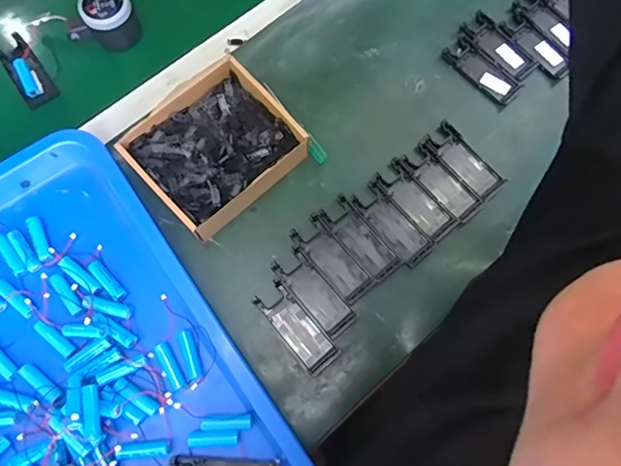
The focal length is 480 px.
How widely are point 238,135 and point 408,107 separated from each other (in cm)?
21.3

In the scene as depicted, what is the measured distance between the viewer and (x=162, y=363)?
1.586ft

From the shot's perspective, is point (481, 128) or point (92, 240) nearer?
point (92, 240)

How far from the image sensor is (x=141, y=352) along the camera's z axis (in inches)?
19.10

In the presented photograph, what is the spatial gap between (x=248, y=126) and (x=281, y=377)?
0.28 metres

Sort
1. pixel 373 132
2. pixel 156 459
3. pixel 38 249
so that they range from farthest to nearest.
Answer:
pixel 373 132 → pixel 38 249 → pixel 156 459

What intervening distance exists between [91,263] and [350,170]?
0.30 meters

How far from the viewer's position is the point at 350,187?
1.798ft

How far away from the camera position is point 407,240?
53.6 cm

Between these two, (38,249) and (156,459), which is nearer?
(156,459)

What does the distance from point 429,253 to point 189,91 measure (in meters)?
0.33

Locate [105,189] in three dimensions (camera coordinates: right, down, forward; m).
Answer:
(-0.230, -0.049, 0.537)

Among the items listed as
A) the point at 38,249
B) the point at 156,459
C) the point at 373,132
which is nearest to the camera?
the point at 156,459

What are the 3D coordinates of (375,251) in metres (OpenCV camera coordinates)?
(0.073, 0.020, 0.532)

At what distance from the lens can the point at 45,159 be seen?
519mm

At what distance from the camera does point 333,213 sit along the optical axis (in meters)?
0.54

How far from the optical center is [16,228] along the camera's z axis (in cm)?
51.3

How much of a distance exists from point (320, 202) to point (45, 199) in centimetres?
30.6

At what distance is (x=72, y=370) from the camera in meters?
0.47

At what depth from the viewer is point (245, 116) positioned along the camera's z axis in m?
0.55

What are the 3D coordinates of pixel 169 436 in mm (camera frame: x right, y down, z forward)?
(-139, 200, 471)

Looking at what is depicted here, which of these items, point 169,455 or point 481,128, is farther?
point 481,128

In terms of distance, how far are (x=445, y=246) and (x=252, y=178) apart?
0.737 feet
